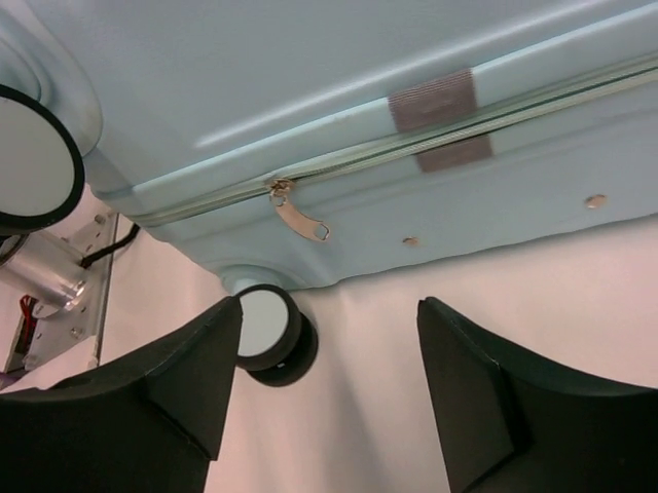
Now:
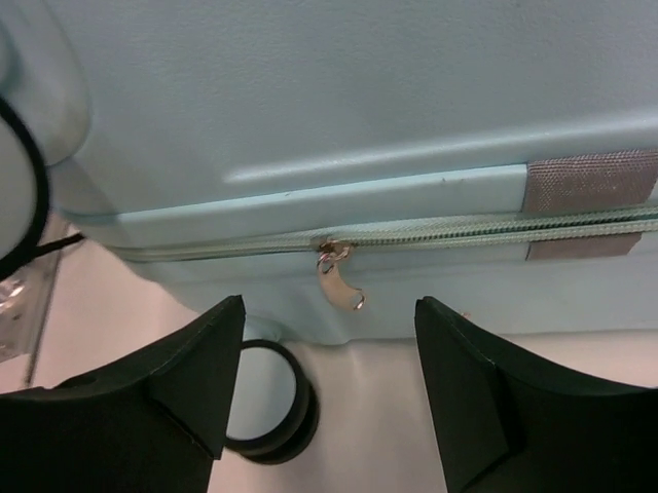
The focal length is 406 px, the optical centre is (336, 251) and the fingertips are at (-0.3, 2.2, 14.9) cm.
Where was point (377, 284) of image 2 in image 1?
[332, 216]
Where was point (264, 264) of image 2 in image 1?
[240, 211]
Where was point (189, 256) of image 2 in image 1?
[185, 213]
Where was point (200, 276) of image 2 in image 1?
[199, 231]
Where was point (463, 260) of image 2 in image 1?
[379, 181]
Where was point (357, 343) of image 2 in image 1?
[346, 282]
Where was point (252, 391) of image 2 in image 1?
[254, 323]
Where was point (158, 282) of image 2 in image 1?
[171, 243]
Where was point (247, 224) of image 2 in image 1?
[217, 178]
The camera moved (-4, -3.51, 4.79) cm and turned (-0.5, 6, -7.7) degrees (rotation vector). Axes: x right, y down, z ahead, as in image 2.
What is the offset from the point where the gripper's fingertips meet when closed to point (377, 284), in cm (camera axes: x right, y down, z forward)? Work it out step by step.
Match in image 1: (332, 216)
Lens distortion: small
With the camera's turn undone = (332, 216) rotated by (0.5, -6, 7.7) degrees = (294, 209)
Disparity in x = 294 - 377 = -83 px
Pixels from centre = 294 - 336 = -42 px
Depth = (focal length · move right - pixels from centre · move ahead) / disparity = (406 · (-4) - (-42) · 4.79) / (-83) = (-1624 - (-201.18)) / (-83) = -1422.82 / (-83) = 17.1 cm
Right of the camera = (x - centre x) · depth / focal length = (377 - 336) · 17.1 / 406 = 1.7 cm
Down from the camera = (y - centre y) · depth / focal length = (284 - 251) · 17.1 / 406 = 1.4 cm
Offset = (right, down, depth) - fingertips = (1.7, 1.4, 17.1) - (-0.3, 2.2, 14.9) = (2.0, -0.8, 2.2) cm
Would the fingertips close on that exact spot? no
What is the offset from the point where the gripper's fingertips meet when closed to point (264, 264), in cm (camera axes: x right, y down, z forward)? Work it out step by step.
Match in image 1: (240, 211)
Lens distortion: small
With the camera's turn undone = (240, 211) rotated by (0.5, -6, 7.7) degrees = (201, 190)
Disparity in y = 190 - 264 = -74 px
Pixels from centre = 190 - 251 = -61 px
Depth = (focal length · move down - pixels from centre · move ahead) / disparity = (406 · (-3.51) - (-61) · 4.79) / (-74) = (-1425.06 - (-292.19)) / (-74) = -1132.87 / (-74) = 15.3 cm
Right of the camera = (x - centre x) · depth / focal length = (264 - 336) · 15.3 / 406 = -2.7 cm
Down from the camera = (y - centre y) · depth / focal length = (264 - 251) · 15.3 / 406 = 0.5 cm
Offset = (right, down, depth) - fingertips = (-2.7, 0.5, 15.3) - (-0.3, 2.2, 14.9) = (-2.4, -1.7, 0.4) cm
Would the fingertips close on that exact spot? no
